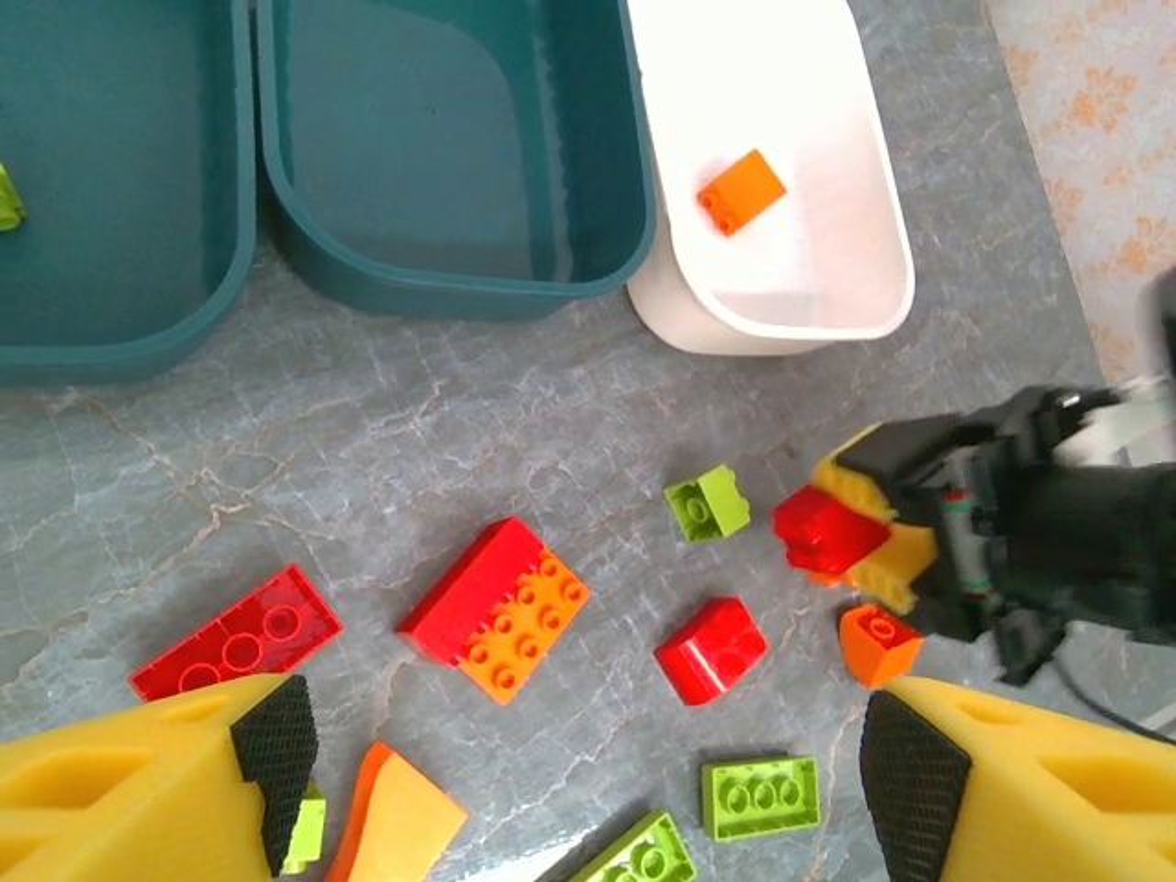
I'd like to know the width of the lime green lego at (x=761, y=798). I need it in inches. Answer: 1.3in
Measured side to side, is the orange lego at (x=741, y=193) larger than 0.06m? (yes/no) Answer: No
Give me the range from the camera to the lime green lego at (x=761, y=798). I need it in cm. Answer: 35.0cm
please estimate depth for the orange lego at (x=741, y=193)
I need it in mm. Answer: 411mm
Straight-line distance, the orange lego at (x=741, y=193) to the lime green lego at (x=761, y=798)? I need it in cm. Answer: 32.2cm
